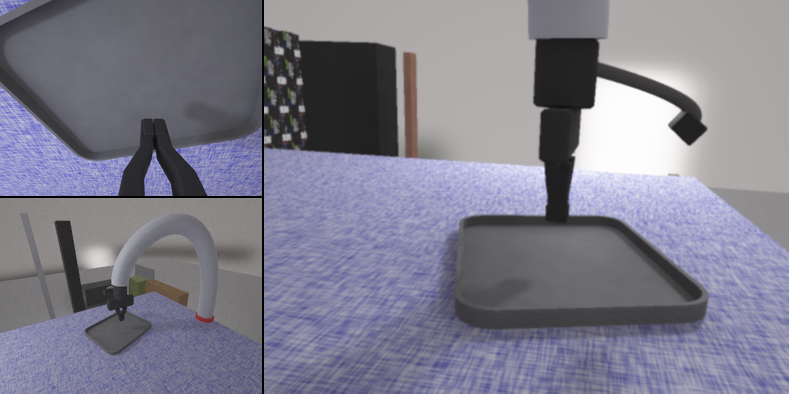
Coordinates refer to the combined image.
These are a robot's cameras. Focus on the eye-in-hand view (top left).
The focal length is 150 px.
- est. distance the tray at (135, 70) to the spot at pixel (156, 9): 59 millimeters.
- est. distance the spot at pixel (107, 20) to the spot at pixel (98, 184): 364 millimeters.
- est. distance the spot at pixel (67, 5) to the spot at pixel (54, 55): 50 millimeters.
- est. distance the spot at pixel (254, 105) to the spot at pixel (12, 152): 394 millimeters.
- camera proximity the spot at pixel (254, 105) vs the tray at (135, 70): The tray at (135, 70).
- the spot at pixel (54, 55) depth: 154 millimeters.
- the spot at pixel (98, 184) compared to the spot at pixel (156, 9), nearer: The spot at pixel (156, 9).
- the spot at pixel (12, 152) depth: 285 millimeters.
